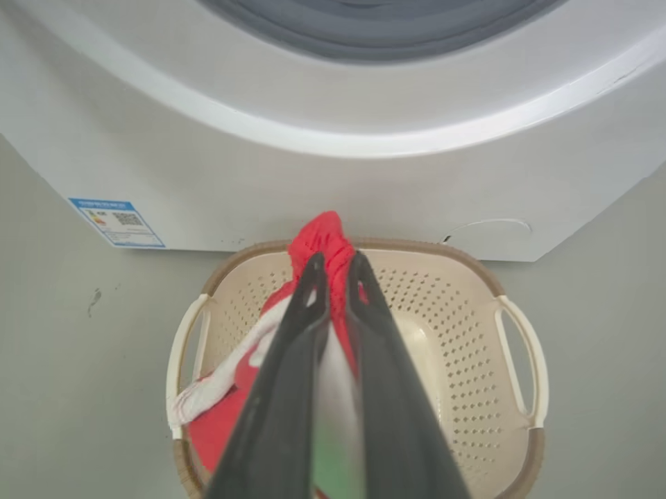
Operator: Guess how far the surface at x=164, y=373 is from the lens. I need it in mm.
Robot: 430 mm
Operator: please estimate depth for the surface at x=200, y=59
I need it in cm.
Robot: 25.3 cm
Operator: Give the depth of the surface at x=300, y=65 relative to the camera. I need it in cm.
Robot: 25.5 cm
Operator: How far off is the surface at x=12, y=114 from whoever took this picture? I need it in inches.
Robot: 10.8 in
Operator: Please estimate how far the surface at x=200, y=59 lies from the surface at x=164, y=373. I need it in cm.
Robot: 36.2 cm
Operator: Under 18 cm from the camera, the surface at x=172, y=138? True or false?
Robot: false
